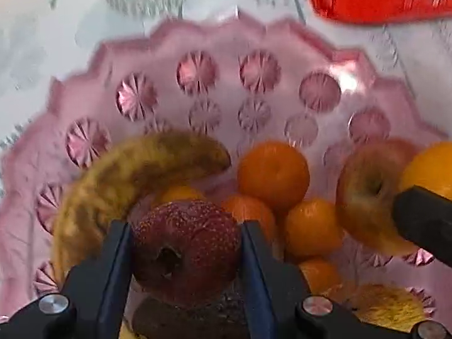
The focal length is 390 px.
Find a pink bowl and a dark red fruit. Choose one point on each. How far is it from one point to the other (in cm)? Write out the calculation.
Pink bowl: at (245, 82), depth ~ 25.8 cm
Dark red fruit: at (186, 246), depth ~ 10.4 cm
Offset in the image plane ~ 8.0 cm
Depth offset = 25.8 - 10.4 = 15.4 cm
Straight-line distance = sqrt(offset in the image plane**2 + depth offset**2) = sqrt(8.0**2 + 15.4**2) = 17.4 cm
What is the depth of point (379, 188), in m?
0.181
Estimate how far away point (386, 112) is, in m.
0.233
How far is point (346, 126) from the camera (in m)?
0.248
